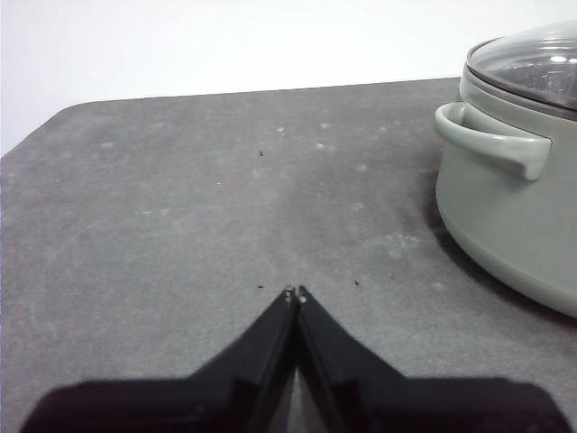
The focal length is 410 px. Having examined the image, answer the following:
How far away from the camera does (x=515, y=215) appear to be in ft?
0.804

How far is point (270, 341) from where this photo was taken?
9.3 cm

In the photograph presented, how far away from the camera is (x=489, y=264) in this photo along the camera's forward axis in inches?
10.96

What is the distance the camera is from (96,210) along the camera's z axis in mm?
409

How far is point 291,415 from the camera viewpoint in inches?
8.77

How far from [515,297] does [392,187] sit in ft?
0.561

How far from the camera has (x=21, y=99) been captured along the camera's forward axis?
72.3cm

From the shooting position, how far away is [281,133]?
564 mm

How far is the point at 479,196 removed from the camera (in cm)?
26.6

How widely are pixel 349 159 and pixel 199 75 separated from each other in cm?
38.7

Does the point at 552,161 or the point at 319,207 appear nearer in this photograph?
the point at 552,161

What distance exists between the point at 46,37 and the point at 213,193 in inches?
19.33

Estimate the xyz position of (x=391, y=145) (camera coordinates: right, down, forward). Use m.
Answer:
(0.121, -0.089, 0.513)

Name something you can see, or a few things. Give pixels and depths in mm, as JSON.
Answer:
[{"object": "wide round pale mint-green steamer", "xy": [514, 217], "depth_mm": 246}]

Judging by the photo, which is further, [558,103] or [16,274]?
[16,274]

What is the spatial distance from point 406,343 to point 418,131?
1.182 ft

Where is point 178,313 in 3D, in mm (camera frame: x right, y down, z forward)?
(-81, 67, 286)

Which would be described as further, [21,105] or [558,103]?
[21,105]
